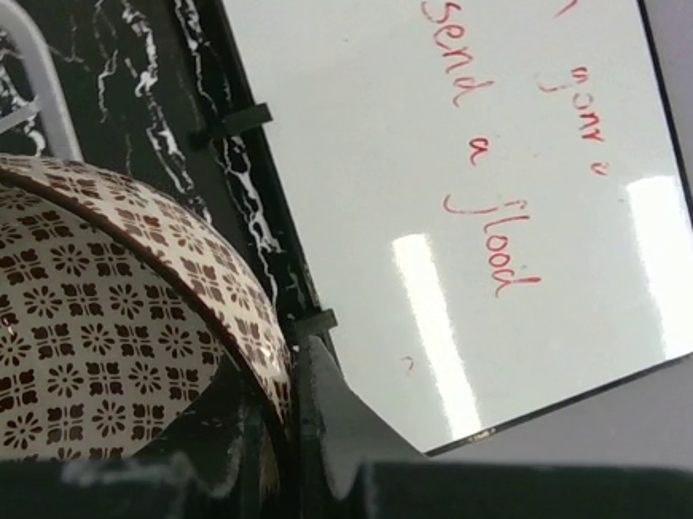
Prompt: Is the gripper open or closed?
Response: Nearly closed, around a rim

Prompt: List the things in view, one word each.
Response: Dish, whiteboard, gripper

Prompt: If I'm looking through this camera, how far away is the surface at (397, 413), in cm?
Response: approx. 45.5 cm

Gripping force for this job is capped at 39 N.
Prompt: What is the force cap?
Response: The gripping force is capped at 39 N.

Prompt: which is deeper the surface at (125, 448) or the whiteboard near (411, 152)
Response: the whiteboard near (411, 152)

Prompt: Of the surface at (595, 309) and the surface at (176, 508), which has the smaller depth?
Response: the surface at (176, 508)

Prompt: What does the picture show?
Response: A gripper is at the rim of a bowl-like dish with a brown floral pattern, beside a whiteboard with red handwriting on a dark marbled surface.

